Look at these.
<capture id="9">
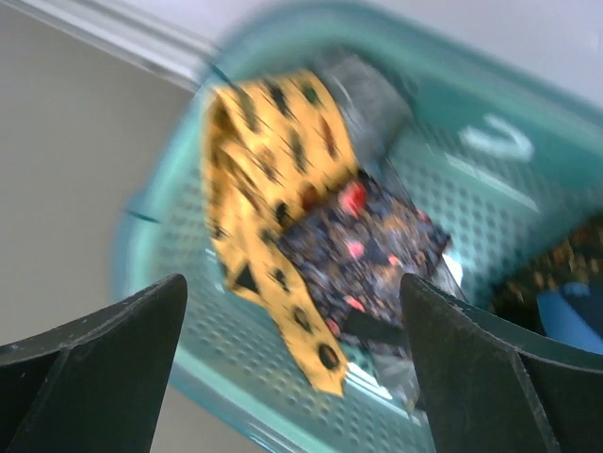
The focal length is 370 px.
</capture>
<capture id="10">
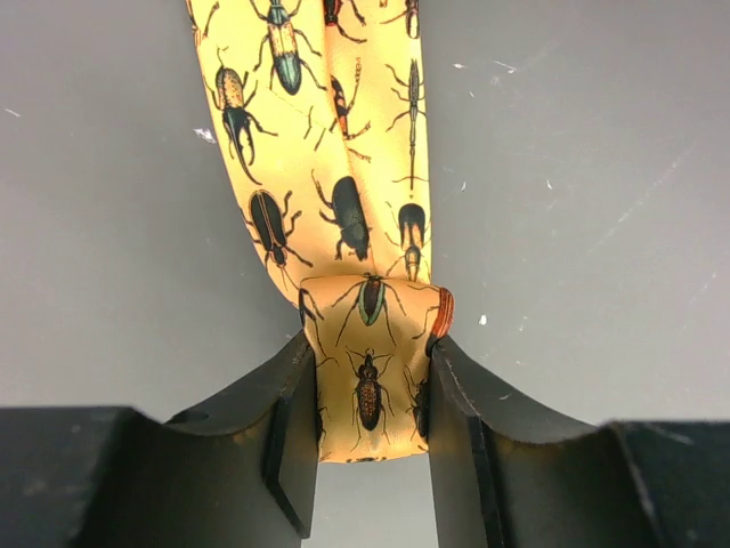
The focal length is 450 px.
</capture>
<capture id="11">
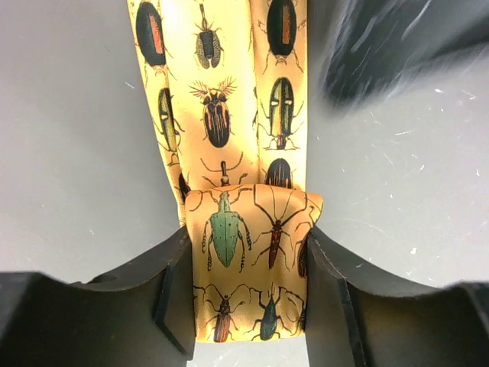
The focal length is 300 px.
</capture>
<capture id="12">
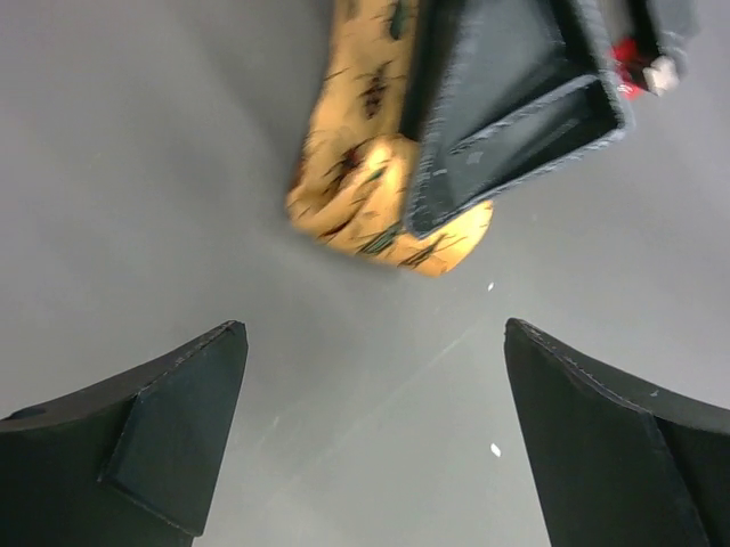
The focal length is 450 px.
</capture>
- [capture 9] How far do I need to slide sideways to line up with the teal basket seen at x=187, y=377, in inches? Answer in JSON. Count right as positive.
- {"right_in": -2.5}
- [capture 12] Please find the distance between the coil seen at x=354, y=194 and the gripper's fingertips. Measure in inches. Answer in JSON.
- {"result_in": 2.1}
